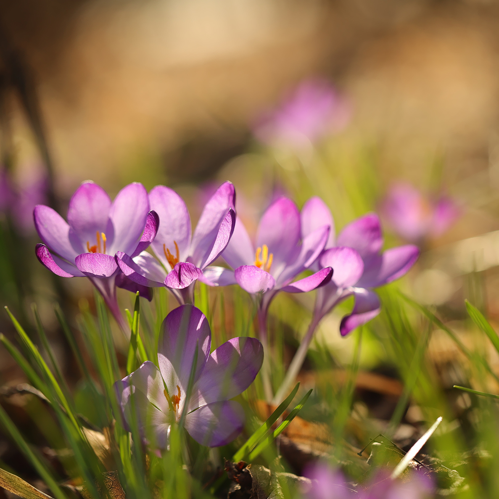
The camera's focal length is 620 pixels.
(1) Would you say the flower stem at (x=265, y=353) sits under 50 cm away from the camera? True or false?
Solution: true
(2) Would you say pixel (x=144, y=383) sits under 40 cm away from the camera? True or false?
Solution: true
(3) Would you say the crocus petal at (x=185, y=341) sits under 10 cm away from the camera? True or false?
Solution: false
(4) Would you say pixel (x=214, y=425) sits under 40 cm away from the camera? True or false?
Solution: true
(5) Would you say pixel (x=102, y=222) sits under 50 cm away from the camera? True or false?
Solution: true
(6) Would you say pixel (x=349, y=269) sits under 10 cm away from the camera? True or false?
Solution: false
